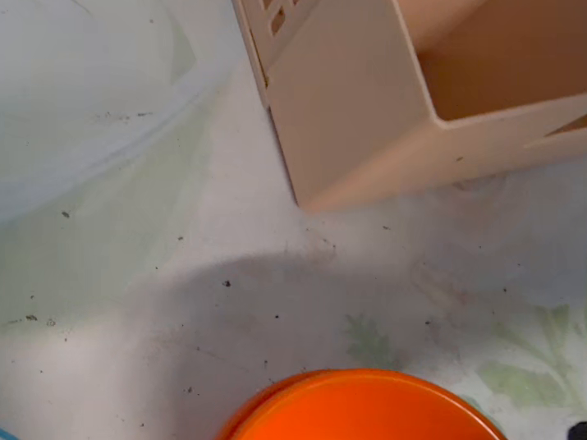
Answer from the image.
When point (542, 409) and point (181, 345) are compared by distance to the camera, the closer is point (181, 345).
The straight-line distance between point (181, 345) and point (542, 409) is 18cm.
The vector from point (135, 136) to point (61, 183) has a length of 4cm.
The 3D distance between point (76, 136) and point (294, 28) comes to 11cm.
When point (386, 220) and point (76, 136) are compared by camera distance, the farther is point (386, 220).
